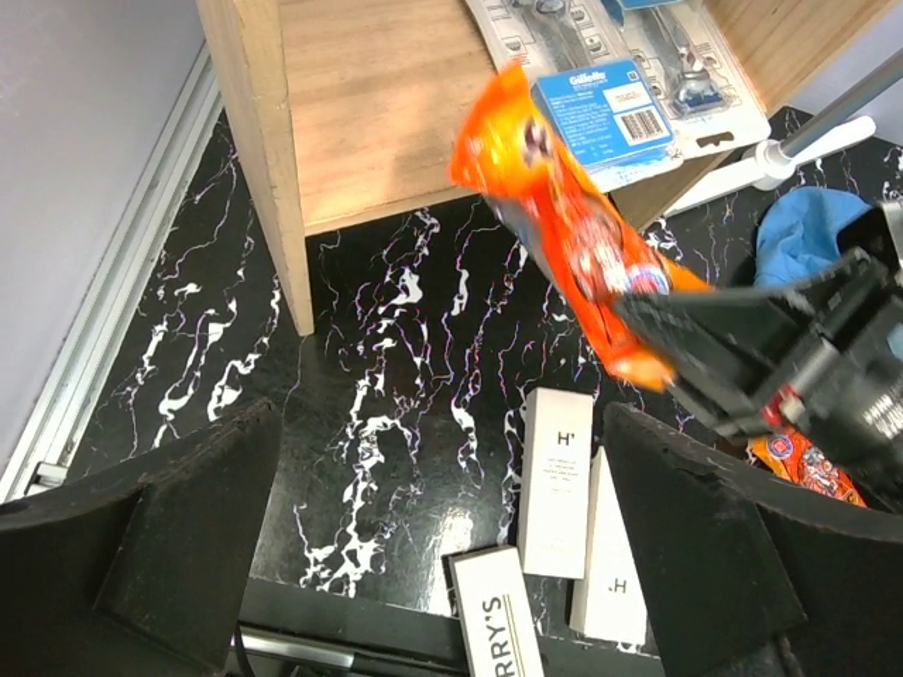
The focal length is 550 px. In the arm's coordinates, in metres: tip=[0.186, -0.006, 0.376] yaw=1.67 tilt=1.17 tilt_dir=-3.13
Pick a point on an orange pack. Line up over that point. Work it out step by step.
Orange pack: at (510, 155)
Where the gripper would land: (368, 481)
Offset right in the picture ≈ 0.040 m
Offset up in the picture ≈ 0.130 m
Picture right, in the arm's axes = (cos(yaw), sin(yaw)) = (cos(1.67), sin(1.67)) = (-0.099, 0.995)
Picture up, in the arm's axes = (-sin(yaw), cos(yaw)) = (-0.995, -0.099)
Move = offset right * picture right + offset up * picture up = 0.040 * (-0.099, 0.995) + 0.130 * (-0.995, -0.099) = (-0.133, 0.027) m
New position = tip + move = (0.186, -0.006) + (-0.133, 0.027) = (0.053, 0.021) m
Distance to move = sqrt((-0.133)^2 + 0.027^2) = 0.136 m
Already lined up (within 0.02 m)? 0.136 >= 0.02, so no
